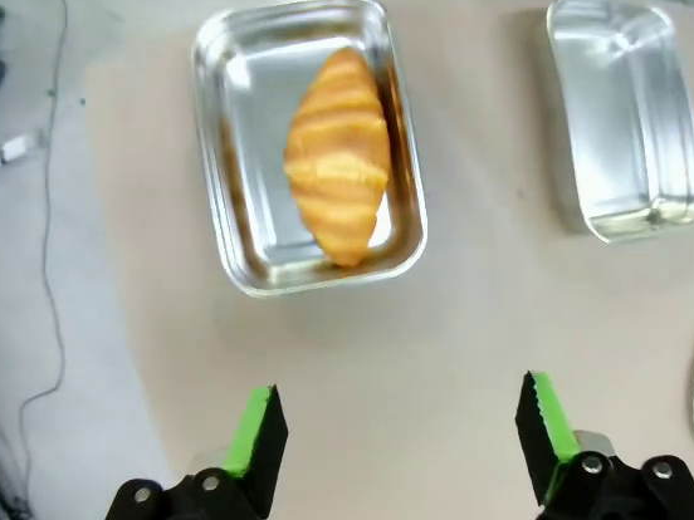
[request] Order the spot at pixel 6,199 and the bread at 336,156 by distance to the camera: which is closest?
A) the bread at 336,156
B) the spot at pixel 6,199
[reply] A) the bread at 336,156
[request] Estimate the true distance between the spot at pixel 71,84 and the bread at 336,156.
A) 68 centimetres
B) 131 centimetres
C) 255 centimetres
[reply] B) 131 centimetres
[request] Say the depth of the spot at pixel 71,84.
A) 78 centimetres
B) 53 centimetres
C) 171 centimetres
D) 116 centimetres
[reply] D) 116 centimetres
[request] What's the as-the-crow-flies distance from the spot at pixel 522,130 to the spot at pixel 6,199?
A) 318 centimetres
B) 148 centimetres
[reply] B) 148 centimetres
[request] Looking at this photo, would you say the spot at pixel 522,130 is nearer to the camera than the spot at pixel 115,4?
A) Yes
B) No
[reply] A) Yes
